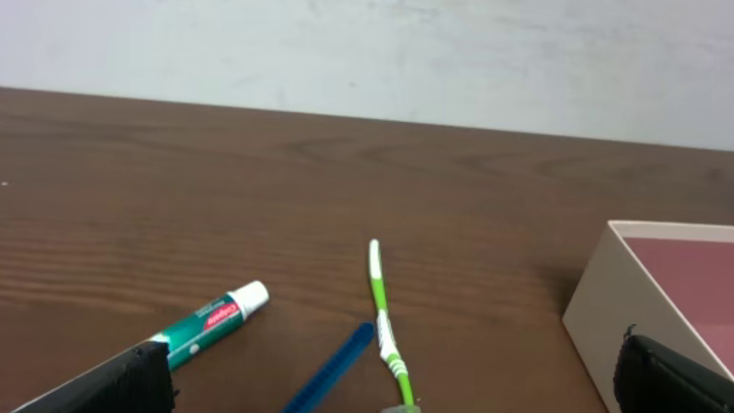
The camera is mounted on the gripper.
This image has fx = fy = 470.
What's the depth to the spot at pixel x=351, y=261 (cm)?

37.9 cm

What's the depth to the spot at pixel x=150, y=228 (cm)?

39.0 cm

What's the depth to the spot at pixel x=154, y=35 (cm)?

55.4 cm

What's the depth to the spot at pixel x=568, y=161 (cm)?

57.0 cm

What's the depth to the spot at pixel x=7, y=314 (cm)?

30.5 cm

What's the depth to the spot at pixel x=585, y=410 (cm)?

28.3 cm

